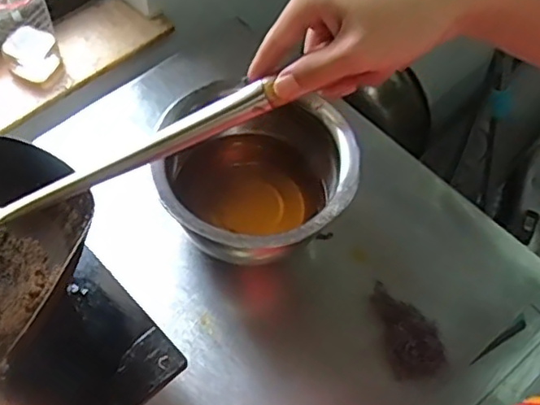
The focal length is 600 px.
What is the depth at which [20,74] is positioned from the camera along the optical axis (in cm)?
106.7

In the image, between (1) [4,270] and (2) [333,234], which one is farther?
(2) [333,234]

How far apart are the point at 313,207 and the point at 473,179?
86.1 centimetres

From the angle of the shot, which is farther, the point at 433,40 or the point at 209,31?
the point at 209,31

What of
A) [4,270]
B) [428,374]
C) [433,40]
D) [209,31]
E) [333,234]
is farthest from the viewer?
[209,31]

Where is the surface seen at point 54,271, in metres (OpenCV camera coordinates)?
(-0.225, 0.072, 0.592)

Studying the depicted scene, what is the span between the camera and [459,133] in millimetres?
1559

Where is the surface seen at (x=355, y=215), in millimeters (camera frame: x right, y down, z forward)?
(121, 21, 908)

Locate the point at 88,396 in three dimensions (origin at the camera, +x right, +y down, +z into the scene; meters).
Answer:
(-0.209, 0.223, 0.649)

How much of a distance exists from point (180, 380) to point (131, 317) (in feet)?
0.398

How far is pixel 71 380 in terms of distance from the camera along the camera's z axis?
0.653 meters

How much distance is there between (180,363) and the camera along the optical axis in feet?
2.250

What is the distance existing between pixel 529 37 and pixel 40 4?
874mm

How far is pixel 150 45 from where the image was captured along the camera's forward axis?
114.9cm

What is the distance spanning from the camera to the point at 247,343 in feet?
2.703

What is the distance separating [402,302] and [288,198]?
0.217 m

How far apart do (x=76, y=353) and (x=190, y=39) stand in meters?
0.745

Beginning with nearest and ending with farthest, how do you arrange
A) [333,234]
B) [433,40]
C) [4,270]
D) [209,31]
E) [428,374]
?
1. [433,40]
2. [4,270]
3. [428,374]
4. [333,234]
5. [209,31]

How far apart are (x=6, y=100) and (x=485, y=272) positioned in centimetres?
85.4

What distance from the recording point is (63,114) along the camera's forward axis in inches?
41.51

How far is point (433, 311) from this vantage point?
84.3cm

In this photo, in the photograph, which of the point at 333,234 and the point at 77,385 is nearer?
the point at 77,385

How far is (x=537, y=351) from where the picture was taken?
175.3 centimetres
